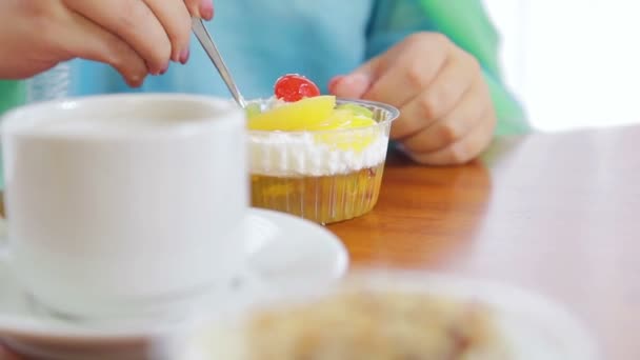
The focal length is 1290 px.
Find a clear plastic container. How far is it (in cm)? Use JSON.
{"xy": [321, 167], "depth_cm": 64.9}
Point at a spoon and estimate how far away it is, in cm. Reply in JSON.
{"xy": [216, 59], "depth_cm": 75.1}
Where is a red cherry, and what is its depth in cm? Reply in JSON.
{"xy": [295, 87], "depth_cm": 70.1}
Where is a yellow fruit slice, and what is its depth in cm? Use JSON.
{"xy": [295, 115], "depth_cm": 65.5}
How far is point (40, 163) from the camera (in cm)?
48.4
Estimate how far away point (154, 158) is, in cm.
48.1
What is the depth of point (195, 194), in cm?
49.0
